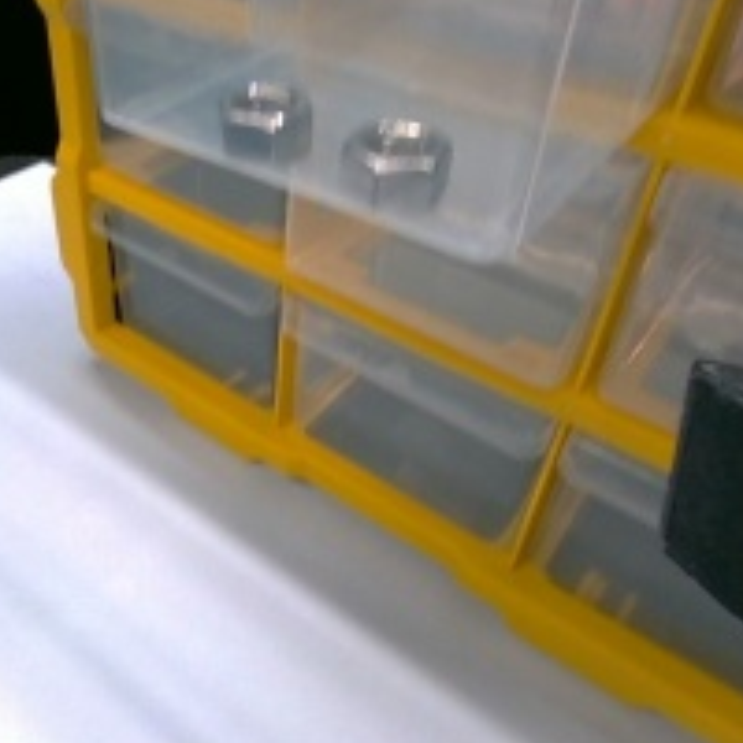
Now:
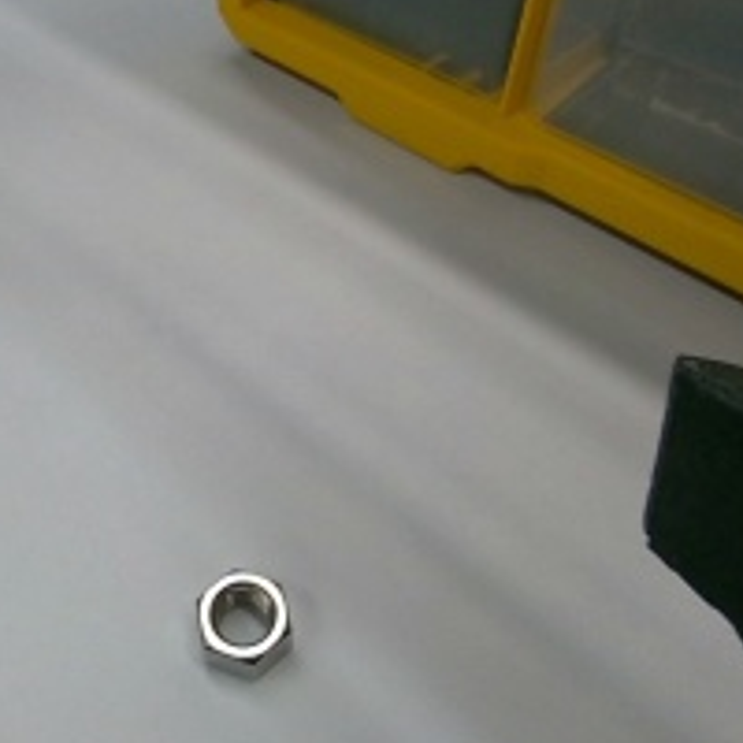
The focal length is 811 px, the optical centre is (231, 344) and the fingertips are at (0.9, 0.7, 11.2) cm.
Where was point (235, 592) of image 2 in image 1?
out of view
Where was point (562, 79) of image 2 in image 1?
[314, 402]
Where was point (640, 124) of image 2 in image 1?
[363, 440]
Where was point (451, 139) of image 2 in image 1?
[244, 440]
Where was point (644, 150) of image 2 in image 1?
[368, 457]
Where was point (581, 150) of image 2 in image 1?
[328, 455]
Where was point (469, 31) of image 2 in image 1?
[252, 362]
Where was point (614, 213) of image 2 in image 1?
[353, 502]
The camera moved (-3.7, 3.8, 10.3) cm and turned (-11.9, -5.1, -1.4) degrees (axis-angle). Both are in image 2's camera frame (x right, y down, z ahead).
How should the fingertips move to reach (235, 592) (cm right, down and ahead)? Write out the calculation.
Match in image 1: out of view, so can't triangulate
Depth by eye ≈ 19.2 cm
Right of the camera = (x − centre x) × depth ÷ focal length = (235 − 231) × 19.2 ÷ 811 = 0.1 cm
Down from the camera = (y − centre y) × depth ÷ focal length = (592 − 344) × 19.2 ÷ 811 = 5.9 cm
From the fingertips = (right, down, depth) − fingertips = (0.1, 5.9, 19.2) − (0.9, 0.7, 11.2) = (-0.8, 5.2, 8.0) cm
Would closing now pinch that exact spot? no
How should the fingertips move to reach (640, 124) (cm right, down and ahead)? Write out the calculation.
Match in image 1: (363, 440)
Lens distortion: small
Corrected for the turn = (363, 440) rotated by (11.9, 5.1, 1.4) degrees = (438, 275)
Parallax in x = 438 − 640 = -202 px
Pixels from centre = 438 − 231 = 207 px
Depth = (focal length × move right − pixels from centre × move ahead) ÷ parallax = (811 × (-3.7) − 207 × 10.3) ÷ (-202) = (-3000.7 − 2132.1) ÷ (-202) = -5132.8 ÷ (-202) = 25.4 cm
Right of the camera = (x − centre x) × depth ÷ focal length = (640 − 231) × 25.4 ÷ 811 = 12.8 cm
Down from the camera = (y − centre y) × depth ÷ focal length = (124 − 344) × 25.4 ÷ 811 = -6.9 cm
From the fingertips = (right, down, depth) − fingertips = (12.8, -6.9, 25.4) − (0.9, 0.7, 11.2) = (11.9, -7.6, 14.2) cm
Would closing now pinch that exact spot? no
